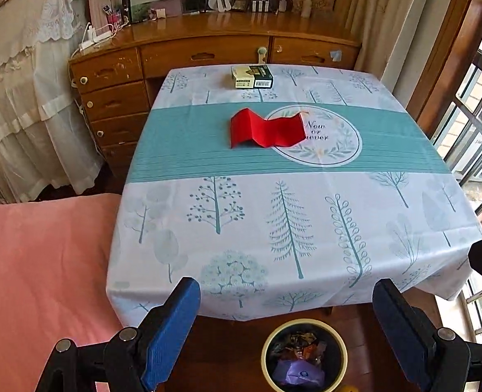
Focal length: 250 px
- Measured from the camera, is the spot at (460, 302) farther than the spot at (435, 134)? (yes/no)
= no
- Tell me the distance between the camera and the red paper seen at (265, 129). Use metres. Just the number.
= 0.495
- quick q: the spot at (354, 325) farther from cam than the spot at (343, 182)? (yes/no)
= yes
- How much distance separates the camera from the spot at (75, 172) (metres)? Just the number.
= 1.178
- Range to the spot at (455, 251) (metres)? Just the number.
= 0.321
